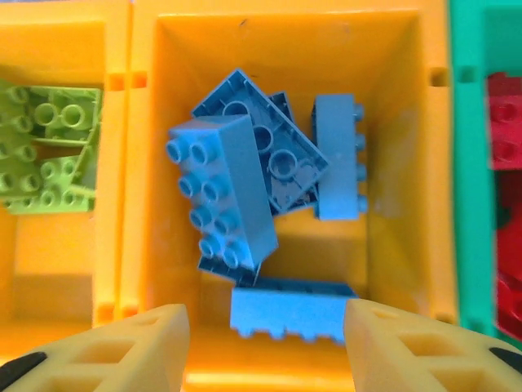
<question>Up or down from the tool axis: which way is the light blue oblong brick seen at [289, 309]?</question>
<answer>down</answer>
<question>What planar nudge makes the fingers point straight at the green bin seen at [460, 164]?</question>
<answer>right by 0.069 metres / up by 0.035 metres</answer>
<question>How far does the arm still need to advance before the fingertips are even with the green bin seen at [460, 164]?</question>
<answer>0.036 metres</answer>
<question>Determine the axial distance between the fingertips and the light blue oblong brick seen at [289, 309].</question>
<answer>0.046 metres</answer>
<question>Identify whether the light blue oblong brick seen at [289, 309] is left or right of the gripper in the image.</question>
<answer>right</answer>
